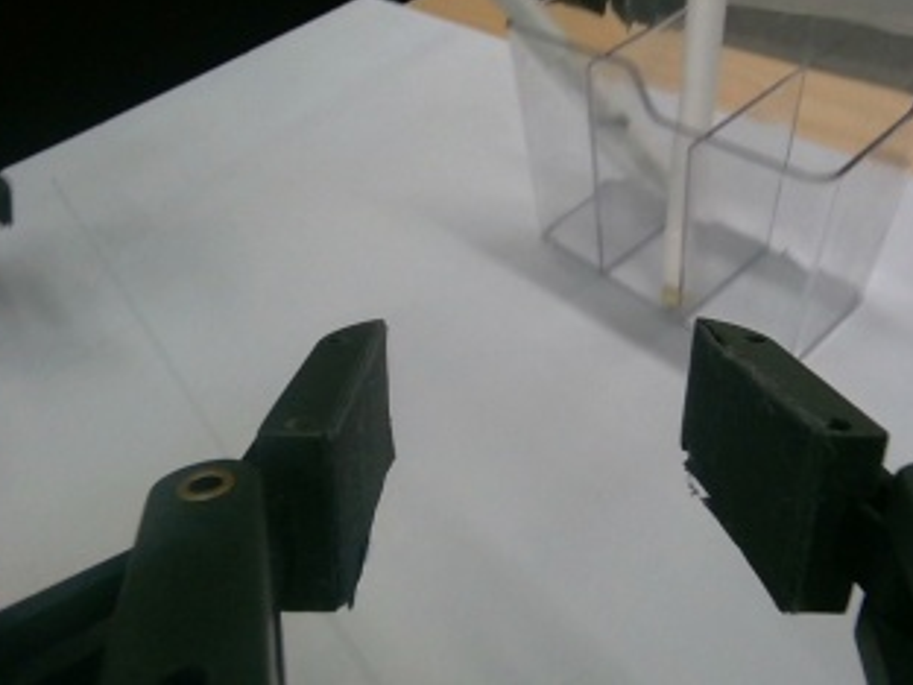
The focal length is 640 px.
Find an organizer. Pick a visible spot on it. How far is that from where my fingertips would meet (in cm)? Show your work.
Where the fingertips would meet: at (532, 370), depth ≈ 11.2 cm
Organizer: at (794, 174), depth ≈ 16.7 cm
Forward = object depth − fingertip depth = 16.7 − 11.2 = 5.5 cm
Right of the fingertips ≈ 7.4 cm
Down from the fingertips ≈ -4.8 cm
Straight-line distance = √(forward² + right² + down²) = √(5.5² + 7.4² + (-4.8)²) = 10.4 cm
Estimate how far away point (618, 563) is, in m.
0.19
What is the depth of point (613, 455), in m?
0.22
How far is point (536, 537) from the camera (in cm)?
20.2
